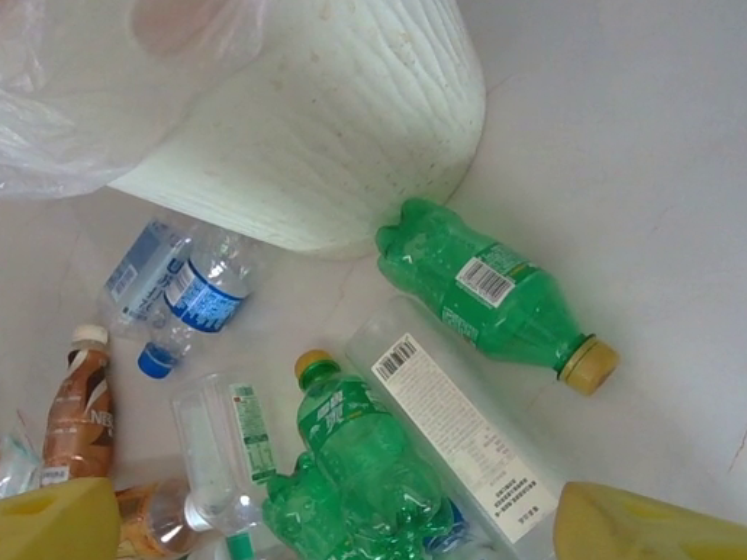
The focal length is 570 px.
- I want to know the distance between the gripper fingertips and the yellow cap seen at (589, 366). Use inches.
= 9.8
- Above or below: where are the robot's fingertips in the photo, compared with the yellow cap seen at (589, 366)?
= below
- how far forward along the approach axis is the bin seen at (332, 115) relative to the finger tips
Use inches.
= 8.7
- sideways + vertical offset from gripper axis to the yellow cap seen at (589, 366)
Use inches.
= right: 5.3; down: 3.6
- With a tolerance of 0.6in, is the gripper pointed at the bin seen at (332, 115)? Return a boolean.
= false
